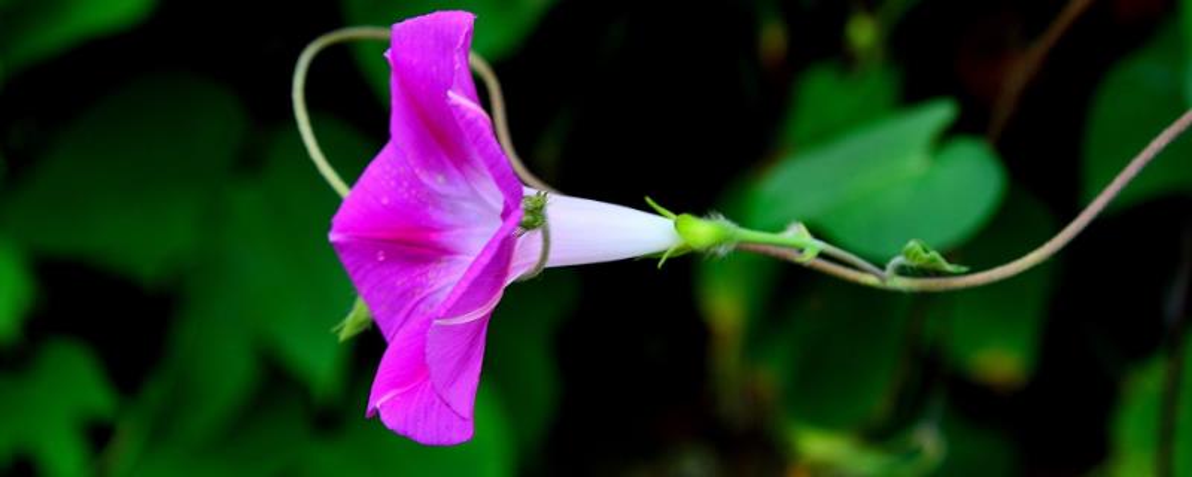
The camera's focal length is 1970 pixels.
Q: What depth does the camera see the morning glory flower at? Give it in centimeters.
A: 26.4 cm
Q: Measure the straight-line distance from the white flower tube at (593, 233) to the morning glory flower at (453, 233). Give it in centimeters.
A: 2.1 cm
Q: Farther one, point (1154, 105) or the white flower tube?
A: point (1154, 105)
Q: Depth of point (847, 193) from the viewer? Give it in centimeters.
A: 35.9 cm
